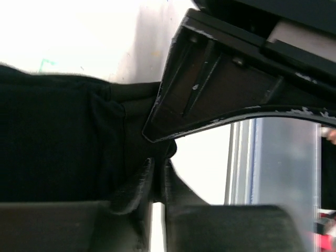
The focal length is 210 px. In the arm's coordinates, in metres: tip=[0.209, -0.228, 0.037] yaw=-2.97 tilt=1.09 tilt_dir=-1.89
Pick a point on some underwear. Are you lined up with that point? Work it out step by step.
Underwear: at (53, 136)
Going straight down, the gripper lands at: (136, 158)
Gap right in the picture: about -0.067 m
Gap up in the picture: about 0.018 m
Picture right, in the arm's axes = (cos(yaw), sin(yaw)) = (cos(-2.97), sin(-2.97)) = (-0.985, -0.171)
Picture up, in the arm's axes = (-sin(yaw), cos(yaw)) = (0.171, -0.985)
Move = gap right * picture right + gap up * picture up = -0.067 * (-0.985, -0.171) + 0.018 * (0.171, -0.985) = (0.069, -0.006) m
Goal = tip + move = (0.209, -0.228) + (0.069, -0.006) = (0.278, -0.234) m
Distance to move = sqrt(0.069^2 + (-0.006)^2) = 0.069 m
Lined up (within 0.02 m)? 0.069 >= 0.02, so no
